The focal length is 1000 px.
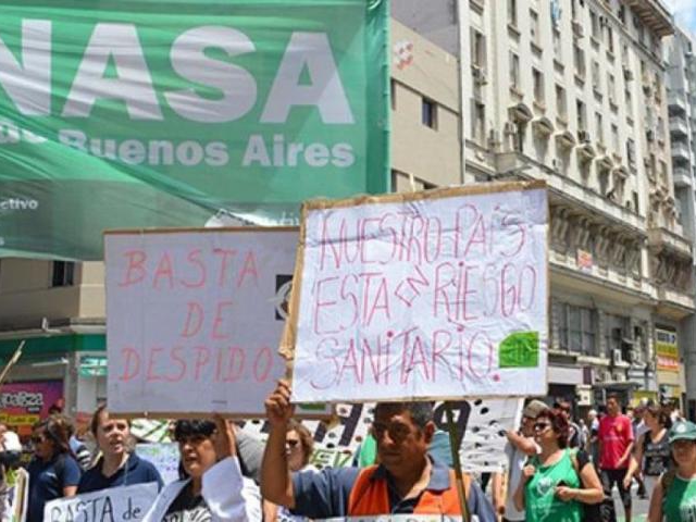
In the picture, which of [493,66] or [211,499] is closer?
[211,499]

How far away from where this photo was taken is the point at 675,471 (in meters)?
6.19

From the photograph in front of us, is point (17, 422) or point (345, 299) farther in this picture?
point (17, 422)

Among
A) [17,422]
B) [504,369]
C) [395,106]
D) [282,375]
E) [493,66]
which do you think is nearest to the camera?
[504,369]

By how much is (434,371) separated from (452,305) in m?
0.26

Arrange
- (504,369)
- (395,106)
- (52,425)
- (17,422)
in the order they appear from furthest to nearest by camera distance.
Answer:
(395,106), (17,422), (52,425), (504,369)

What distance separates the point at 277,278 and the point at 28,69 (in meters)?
1.47

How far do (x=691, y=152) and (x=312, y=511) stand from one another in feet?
235

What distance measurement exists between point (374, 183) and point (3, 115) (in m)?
1.68

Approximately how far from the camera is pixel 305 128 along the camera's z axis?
453cm

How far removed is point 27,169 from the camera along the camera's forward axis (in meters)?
4.24

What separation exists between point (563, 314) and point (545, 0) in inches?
519

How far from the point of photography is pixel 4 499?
36.2 feet

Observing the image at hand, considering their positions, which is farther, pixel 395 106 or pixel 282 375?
pixel 395 106

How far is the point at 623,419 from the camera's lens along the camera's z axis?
1421 cm

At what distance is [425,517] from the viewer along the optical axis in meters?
3.43

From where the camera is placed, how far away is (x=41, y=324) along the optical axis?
2598 centimetres

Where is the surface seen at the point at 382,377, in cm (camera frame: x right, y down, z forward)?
(12, 42, 363)

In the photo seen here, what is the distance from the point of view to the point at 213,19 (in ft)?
14.9

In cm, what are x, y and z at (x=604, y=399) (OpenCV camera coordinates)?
(1044, 566, 4110)

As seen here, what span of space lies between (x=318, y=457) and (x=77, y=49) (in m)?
4.86

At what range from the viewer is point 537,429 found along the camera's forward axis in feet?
21.3

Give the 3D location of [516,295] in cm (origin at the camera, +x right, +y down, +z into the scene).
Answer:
(60, 12, 361)
